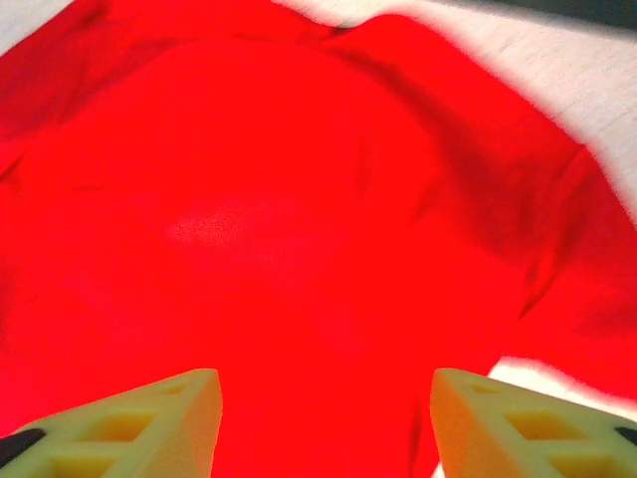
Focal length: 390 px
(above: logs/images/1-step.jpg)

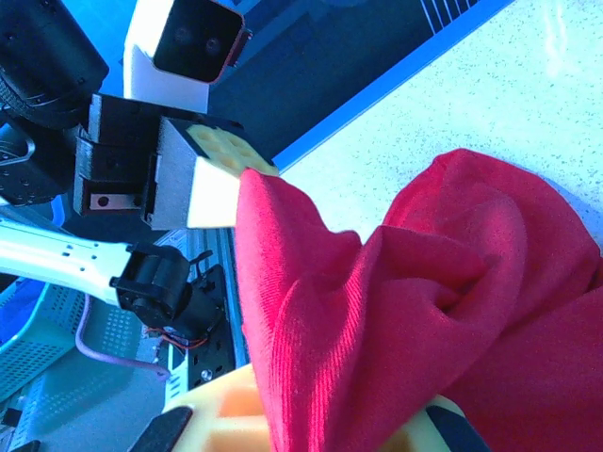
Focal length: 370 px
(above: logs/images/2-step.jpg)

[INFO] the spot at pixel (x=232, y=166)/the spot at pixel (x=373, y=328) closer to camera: spot at pixel (x=373, y=328)
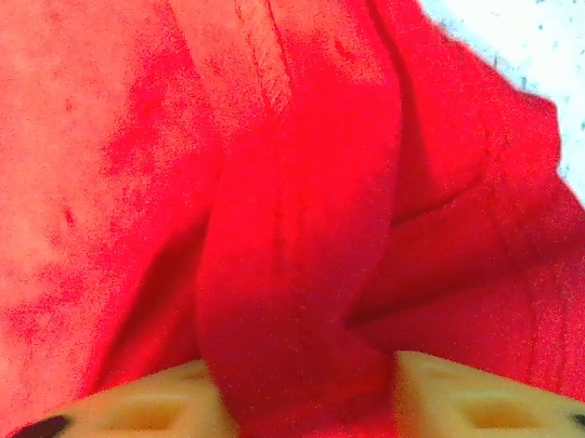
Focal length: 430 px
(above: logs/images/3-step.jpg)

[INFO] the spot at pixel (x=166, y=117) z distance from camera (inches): 3.6
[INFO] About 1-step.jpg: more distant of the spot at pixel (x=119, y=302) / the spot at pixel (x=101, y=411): spot at pixel (x=119, y=302)
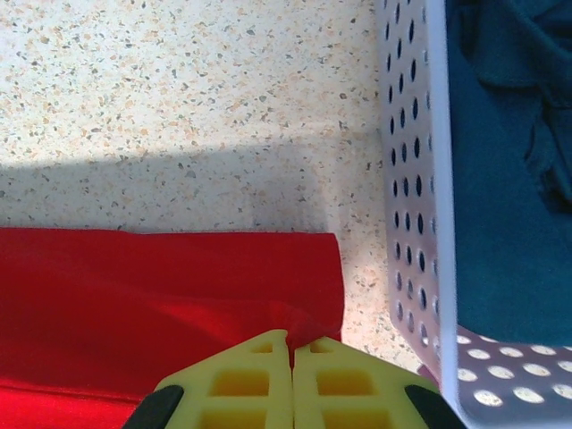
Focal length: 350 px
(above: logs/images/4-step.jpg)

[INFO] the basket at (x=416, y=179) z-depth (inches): 5.3
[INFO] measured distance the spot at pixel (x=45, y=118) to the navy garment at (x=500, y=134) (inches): 8.3
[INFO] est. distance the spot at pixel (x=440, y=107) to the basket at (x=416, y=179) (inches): 1.4
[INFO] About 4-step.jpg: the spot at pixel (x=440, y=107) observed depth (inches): 4.1
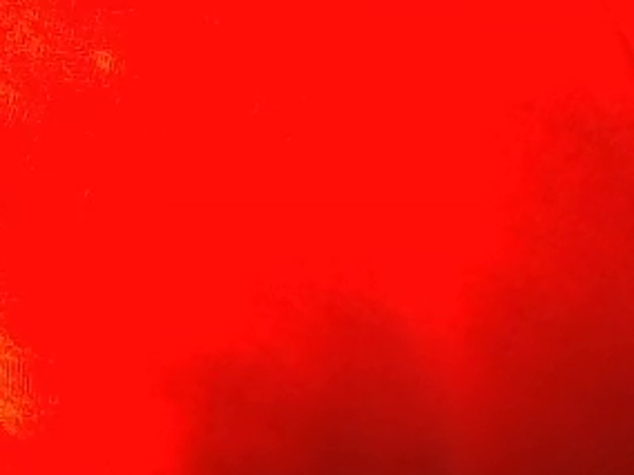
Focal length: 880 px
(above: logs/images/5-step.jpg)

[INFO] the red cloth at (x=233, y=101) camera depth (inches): 3.7
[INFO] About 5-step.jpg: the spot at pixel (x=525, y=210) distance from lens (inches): 3.4
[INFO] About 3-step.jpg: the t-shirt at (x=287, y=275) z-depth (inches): 3.2
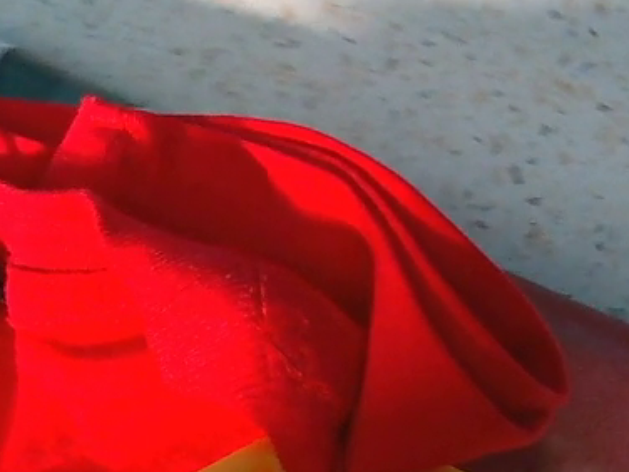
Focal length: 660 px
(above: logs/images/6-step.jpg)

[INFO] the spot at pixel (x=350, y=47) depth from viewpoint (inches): 7.1
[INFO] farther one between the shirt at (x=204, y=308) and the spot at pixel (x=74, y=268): spot at pixel (x=74, y=268)
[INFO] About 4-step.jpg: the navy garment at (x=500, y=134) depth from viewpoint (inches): 4.7
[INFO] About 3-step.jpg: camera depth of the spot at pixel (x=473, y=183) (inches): 3.8
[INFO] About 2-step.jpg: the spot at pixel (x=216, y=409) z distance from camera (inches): 2.5
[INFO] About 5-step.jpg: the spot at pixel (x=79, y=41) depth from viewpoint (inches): 3.9
